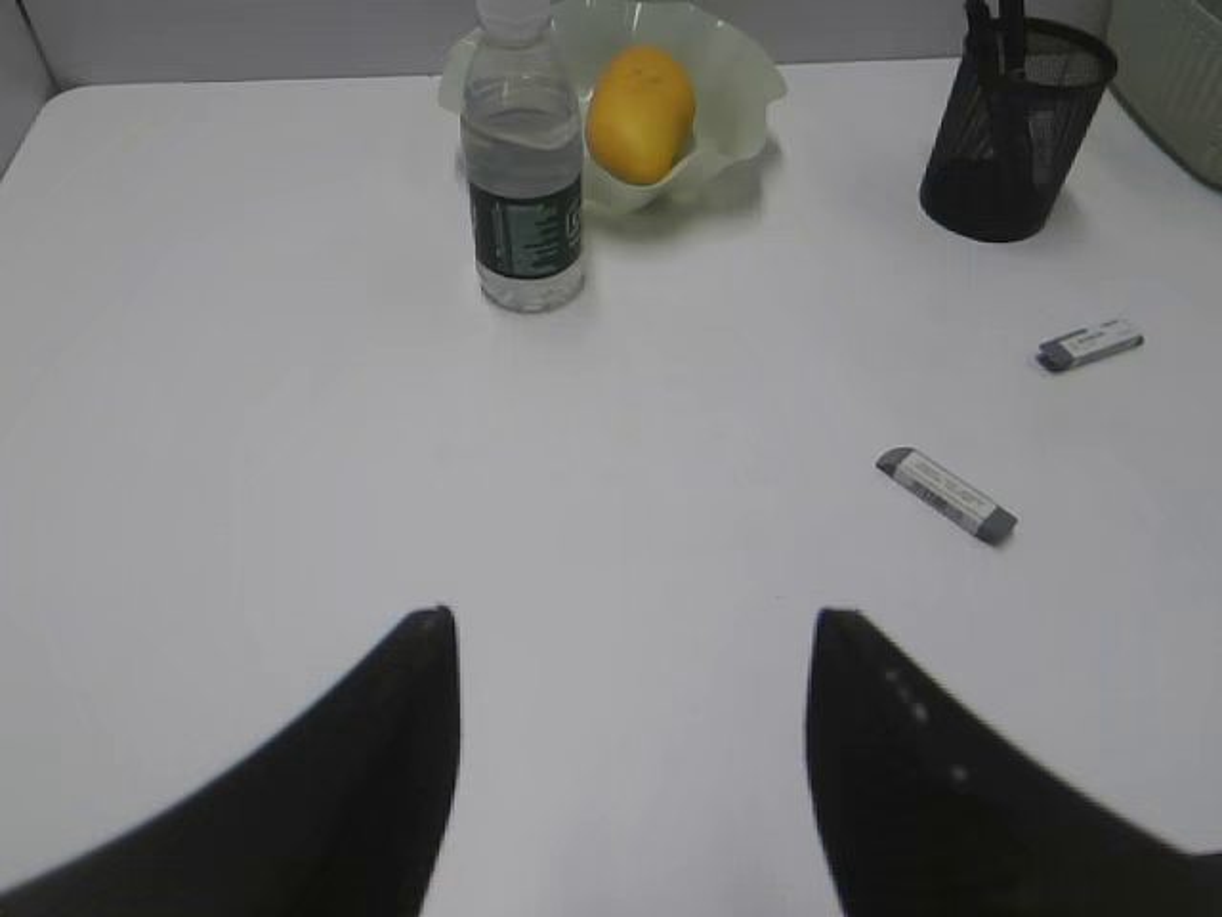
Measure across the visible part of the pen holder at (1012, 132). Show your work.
Physical size: about 7.6 cm
Opposite edges: (950, 99), (1074, 158)
Size in the image = sqrt((1074 - 950)^2 + (158 - 99)^2) = 137 px
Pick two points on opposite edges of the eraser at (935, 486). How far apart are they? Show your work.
Physical size: about 6.4 cm
Opposite edges: (885, 453), (1008, 534)
Size in the image = sqrt((1008 - 885)^2 + (534 - 453)^2) = 147 px
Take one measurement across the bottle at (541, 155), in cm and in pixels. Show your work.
Physical size: about 5.7 cm
Opposite edges: (464, 155), (583, 155)
Size in the image = 583 - 464 = 119 px
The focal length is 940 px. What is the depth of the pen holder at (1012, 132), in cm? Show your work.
Distance from the camera = focal length * physical size / size in the image = 940 * 7.6 / 137 = 52.1 cm
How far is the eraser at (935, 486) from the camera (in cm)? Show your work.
Distance from the camera = focal length * physical size / size in the image = 940 * 6.4 / 147 = 40.9 cm
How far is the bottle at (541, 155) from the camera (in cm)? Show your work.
Distance from the camera = focal length * physical size / size in the image = 940 * 5.7 / 119 = 45.0 cm
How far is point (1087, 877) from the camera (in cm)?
6.5
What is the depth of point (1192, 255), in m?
0.563
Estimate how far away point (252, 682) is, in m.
0.366
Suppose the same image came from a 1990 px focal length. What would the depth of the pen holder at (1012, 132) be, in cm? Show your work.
Distance from the camera = focal length * physical size / size in the image = 1990 * 7.6 / 137 = 110.4 cm
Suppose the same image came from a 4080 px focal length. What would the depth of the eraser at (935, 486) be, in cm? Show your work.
Distance from the camera = focal length * physical size / size in the image = 4080 * 6.4 / 147 = 177.6 cm
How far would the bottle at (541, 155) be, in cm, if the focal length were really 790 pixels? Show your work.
Distance from the camera = focal length * physical size / size in the image = 790 * 5.7 / 119 = 37.8 cm
